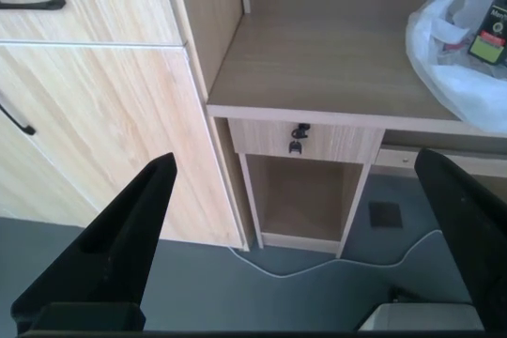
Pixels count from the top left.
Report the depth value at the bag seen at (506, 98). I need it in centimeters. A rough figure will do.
Estimated at 45 cm.
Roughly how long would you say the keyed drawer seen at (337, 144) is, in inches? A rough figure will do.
Around 11 in long.
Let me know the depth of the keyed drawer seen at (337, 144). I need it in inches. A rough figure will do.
About 24 in.
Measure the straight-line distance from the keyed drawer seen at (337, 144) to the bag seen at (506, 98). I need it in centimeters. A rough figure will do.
It's about 27 cm.
